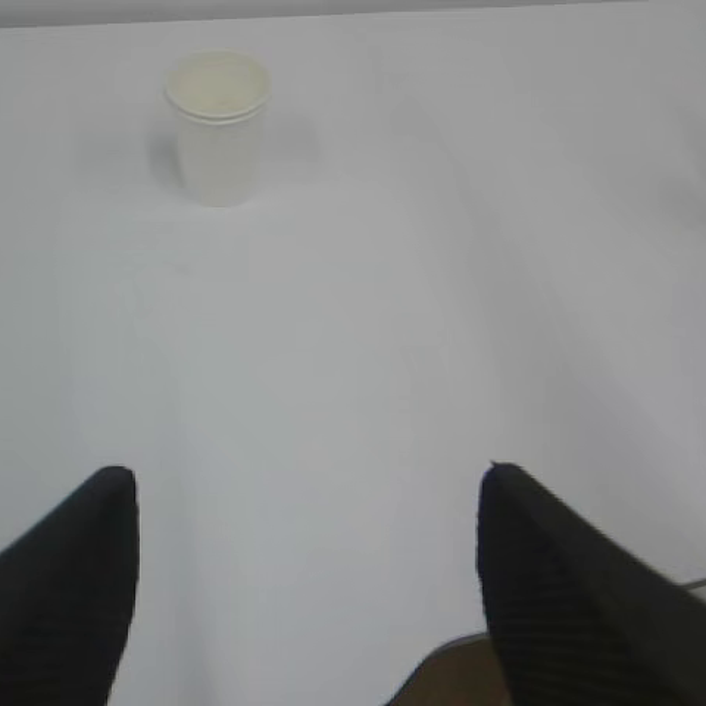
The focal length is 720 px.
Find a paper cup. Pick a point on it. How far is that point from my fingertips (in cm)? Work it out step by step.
Where the fingertips would meet: pixel (309, 519), depth ≈ 12.0 cm
Paper cup: pixel (218, 88), depth ≈ 51.1 cm
Forward = object depth - fingertip depth = 51.1 - 12.0 = 39.1 cm
Right of the fingertips ≈ -5.7 cm
Down from the fingertips ≈ -20.1 cm
Distance = √(forward² + right² + down²) = √(39.1² + (-5.7)² + (-20.1)²) = 44.3 cm
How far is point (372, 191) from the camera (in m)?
0.551
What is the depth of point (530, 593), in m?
0.097
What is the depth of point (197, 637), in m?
0.349
